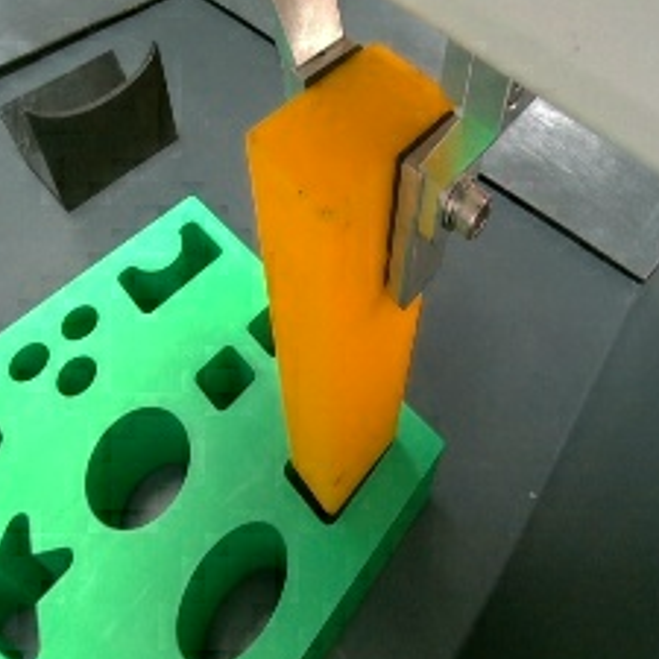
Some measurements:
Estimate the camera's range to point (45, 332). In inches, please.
11.0 in
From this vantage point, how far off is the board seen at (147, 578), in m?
0.211 m
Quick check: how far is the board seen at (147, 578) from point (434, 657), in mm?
148 mm
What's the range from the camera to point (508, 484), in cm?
28.5 cm
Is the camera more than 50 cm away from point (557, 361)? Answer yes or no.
no
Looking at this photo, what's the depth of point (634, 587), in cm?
15.9 cm
